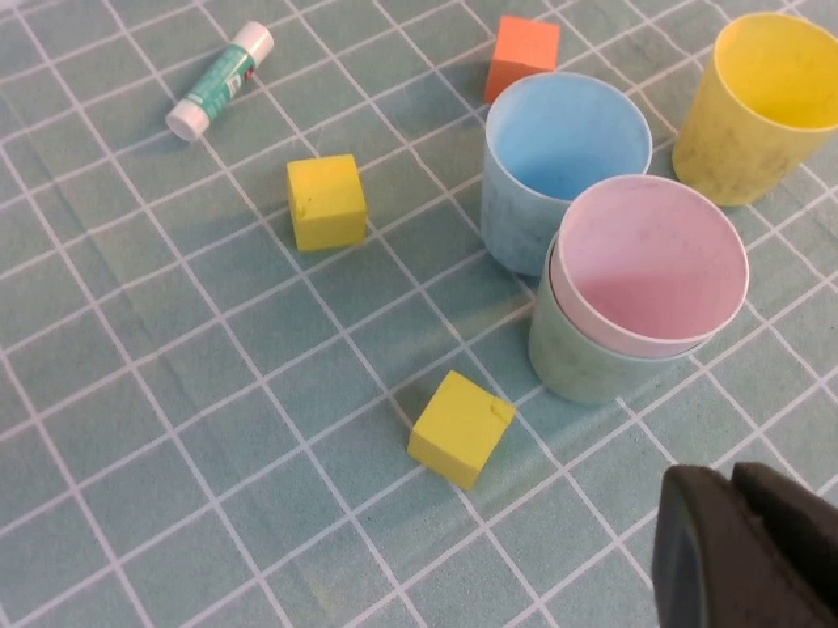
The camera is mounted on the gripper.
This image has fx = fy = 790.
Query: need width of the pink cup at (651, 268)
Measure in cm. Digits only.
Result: 7.6
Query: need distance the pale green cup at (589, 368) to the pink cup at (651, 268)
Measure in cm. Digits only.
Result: 6.2
